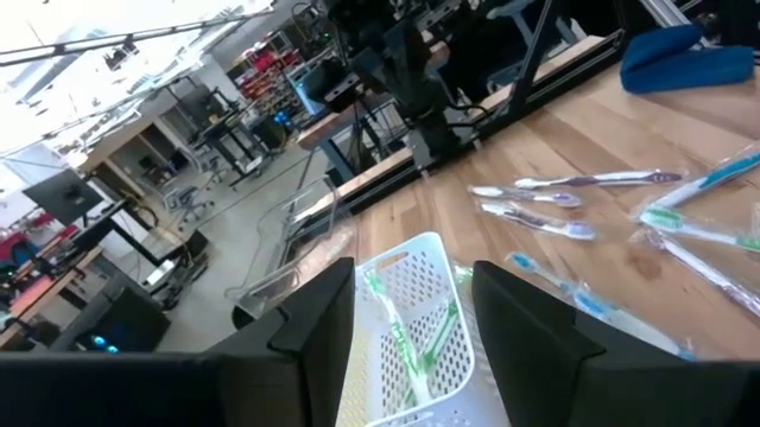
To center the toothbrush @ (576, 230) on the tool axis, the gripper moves 0.19 metres right and 0.10 metres down.
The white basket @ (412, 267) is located 0.32 metres from the end effector's fingertips.
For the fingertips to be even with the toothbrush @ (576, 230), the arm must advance 0.28 metres.
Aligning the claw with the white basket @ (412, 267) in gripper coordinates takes 0.02 metres right and 0.14 metres down.
